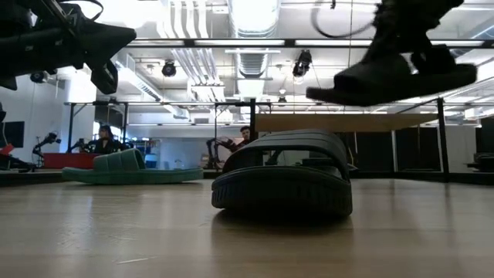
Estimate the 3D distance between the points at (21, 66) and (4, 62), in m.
0.020
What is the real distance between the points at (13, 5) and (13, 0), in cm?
0.8
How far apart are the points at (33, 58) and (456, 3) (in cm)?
61.2
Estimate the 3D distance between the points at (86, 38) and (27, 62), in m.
0.099
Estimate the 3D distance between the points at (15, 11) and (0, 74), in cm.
9.7
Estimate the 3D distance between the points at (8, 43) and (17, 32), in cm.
4.0
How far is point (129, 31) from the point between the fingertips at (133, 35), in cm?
0.8
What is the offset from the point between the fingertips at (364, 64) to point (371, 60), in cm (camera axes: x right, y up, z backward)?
0.9, 0.5, 0.3
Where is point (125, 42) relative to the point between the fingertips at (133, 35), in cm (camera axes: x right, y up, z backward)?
-1.2, -1.3, 0.3
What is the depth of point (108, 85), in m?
0.438
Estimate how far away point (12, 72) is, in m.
0.382
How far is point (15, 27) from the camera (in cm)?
38.2
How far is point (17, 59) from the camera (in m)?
0.369
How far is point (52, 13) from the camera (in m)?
0.319
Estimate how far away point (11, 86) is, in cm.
39.2
